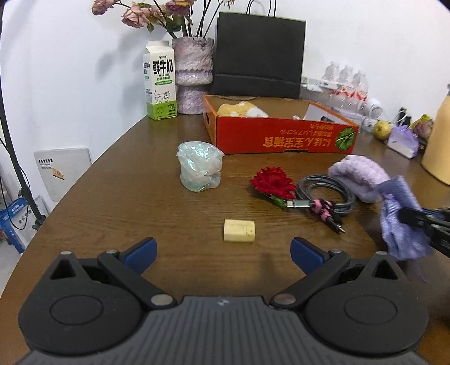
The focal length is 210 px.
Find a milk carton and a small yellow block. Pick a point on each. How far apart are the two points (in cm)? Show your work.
Milk carton: at (160, 55), depth: about 45.7 cm
Small yellow block: at (236, 231), depth: about 20.2 cm
Gap in the image plane: about 43.3 cm
Depth gap = 45.7 - 20.2 = 25.5 cm
Distance = sqrt(gap in the image plane^2 + depth gap^2) = sqrt(43.3^2 + 25.5^2) = 50.3 cm
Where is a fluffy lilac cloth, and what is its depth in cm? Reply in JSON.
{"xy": [361, 174], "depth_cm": 24.1}
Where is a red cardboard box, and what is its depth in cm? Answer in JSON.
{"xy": [322, 131], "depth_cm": 37.4}
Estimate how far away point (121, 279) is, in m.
0.068
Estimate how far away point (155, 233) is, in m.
0.211
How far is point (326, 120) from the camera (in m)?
0.496
